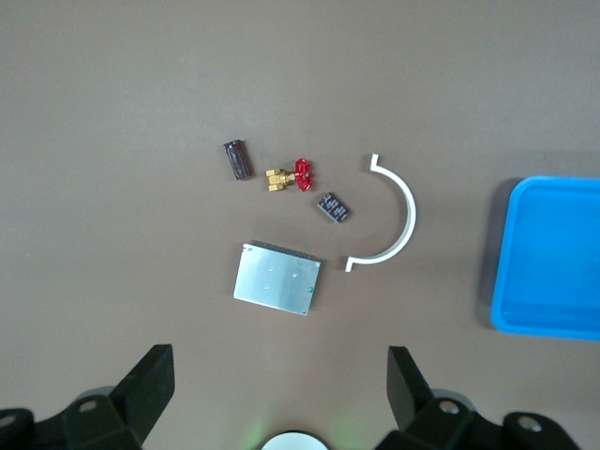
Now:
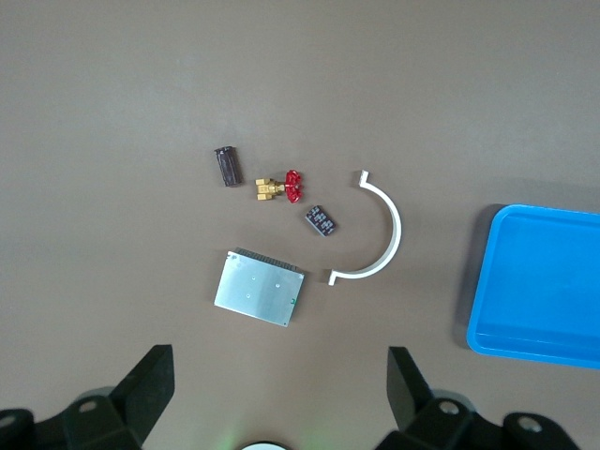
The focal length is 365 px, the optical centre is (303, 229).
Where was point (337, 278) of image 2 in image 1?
[353, 264]
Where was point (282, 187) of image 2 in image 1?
[293, 177]
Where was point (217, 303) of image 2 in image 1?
[236, 296]
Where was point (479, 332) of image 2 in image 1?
[504, 311]
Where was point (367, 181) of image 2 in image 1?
[378, 164]
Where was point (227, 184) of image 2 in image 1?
[238, 177]
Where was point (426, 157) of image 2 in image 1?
[436, 136]
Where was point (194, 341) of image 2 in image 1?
[217, 335]
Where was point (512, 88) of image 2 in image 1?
[523, 56]
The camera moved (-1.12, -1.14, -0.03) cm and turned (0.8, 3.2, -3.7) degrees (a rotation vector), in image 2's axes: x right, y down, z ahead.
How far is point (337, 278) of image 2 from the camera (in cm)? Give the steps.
In image 1: (353, 264)
Lens distortion: small
Without the rotation = (353, 264) rotated by (-0.8, -3.2, 3.7) degrees = (330, 271)
Parallax in x = 330 - 337 = -7 px, too small to triangulate
Depth ≈ 63.6 cm
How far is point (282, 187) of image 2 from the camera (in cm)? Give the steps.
In image 1: (293, 177)
Lens distortion: small
Without the rotation = (293, 177) rotated by (-0.8, -3.2, 3.7) degrees = (276, 181)
Parallax in x = 276 - 282 = -6 px, too small to triangulate
Depth ≈ 58.9 cm
